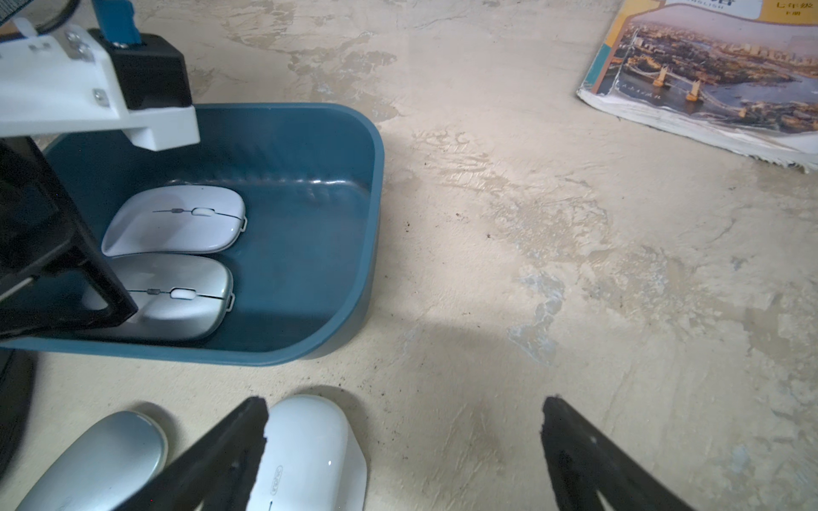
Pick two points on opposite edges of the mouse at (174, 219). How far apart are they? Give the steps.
Real size ≈ 10.9 cm
Edge pixels: (110, 221), (245, 217)
Size in the image = √((245 - 110)² + (221 - 217)²) = 135 px
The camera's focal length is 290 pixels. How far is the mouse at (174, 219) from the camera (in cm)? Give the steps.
Distance = focal length · real size / size in the image = 290 · 10.9 / 135 = 23.4 cm
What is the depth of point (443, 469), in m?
0.164
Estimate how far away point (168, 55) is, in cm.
14.6
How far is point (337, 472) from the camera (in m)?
0.147
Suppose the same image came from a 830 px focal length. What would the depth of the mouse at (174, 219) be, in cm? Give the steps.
Distance = focal length · real size / size in the image = 830 · 10.9 / 135 = 67.0 cm
